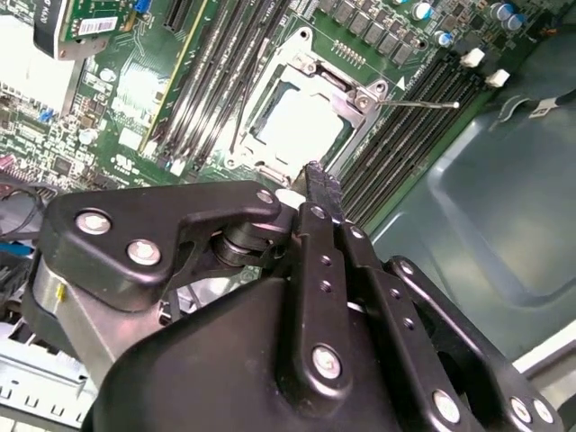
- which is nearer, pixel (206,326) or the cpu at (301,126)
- Pretty sure it's pixel (206,326).
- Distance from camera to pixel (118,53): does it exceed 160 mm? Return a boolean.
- True
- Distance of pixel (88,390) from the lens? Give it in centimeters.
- Roughly 25.4 cm.
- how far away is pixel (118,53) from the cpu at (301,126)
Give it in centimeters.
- It comes to 11.9 cm.
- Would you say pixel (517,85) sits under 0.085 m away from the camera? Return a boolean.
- False
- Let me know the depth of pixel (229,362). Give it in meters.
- Estimated at 0.063 m.
